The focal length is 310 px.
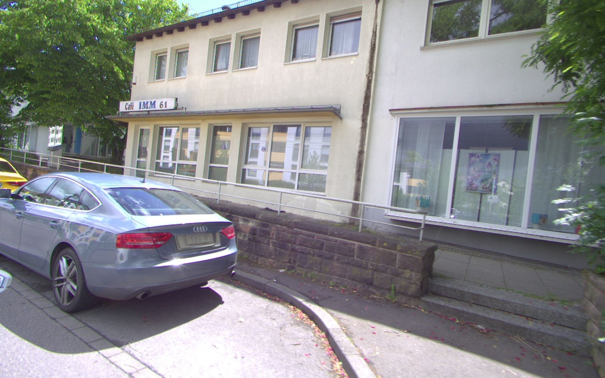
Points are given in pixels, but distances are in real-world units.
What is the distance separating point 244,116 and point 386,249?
7017 millimetres

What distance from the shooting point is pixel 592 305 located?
3454 millimetres

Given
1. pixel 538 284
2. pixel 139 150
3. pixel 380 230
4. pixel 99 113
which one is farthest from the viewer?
pixel 99 113

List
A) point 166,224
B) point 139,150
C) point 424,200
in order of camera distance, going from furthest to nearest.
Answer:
1. point 139,150
2. point 424,200
3. point 166,224

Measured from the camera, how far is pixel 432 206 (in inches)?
290

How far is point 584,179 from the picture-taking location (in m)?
6.02

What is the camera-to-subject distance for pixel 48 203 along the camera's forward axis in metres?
3.81

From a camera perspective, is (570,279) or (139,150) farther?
(139,150)

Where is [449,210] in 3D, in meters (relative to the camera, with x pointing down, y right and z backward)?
(0.28, 3.14, -6.69)

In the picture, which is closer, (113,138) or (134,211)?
(134,211)

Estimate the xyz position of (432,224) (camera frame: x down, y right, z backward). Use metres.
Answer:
(0.56, 2.83, -6.84)

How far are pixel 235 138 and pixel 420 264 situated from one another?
7926 mm

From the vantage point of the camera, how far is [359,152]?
322 inches

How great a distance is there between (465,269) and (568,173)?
3.10 m

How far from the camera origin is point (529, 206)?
5.99 meters

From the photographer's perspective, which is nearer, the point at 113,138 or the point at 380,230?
the point at 380,230

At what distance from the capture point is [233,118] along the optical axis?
33.9 feet

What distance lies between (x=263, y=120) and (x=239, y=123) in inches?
39.3

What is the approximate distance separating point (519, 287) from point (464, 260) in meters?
1.32

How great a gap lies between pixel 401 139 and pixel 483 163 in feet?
6.14

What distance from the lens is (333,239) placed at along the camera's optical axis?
469 centimetres

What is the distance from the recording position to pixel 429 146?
743 centimetres

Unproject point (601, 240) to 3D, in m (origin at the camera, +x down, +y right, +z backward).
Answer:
(0.37, 2.66, -2.78)
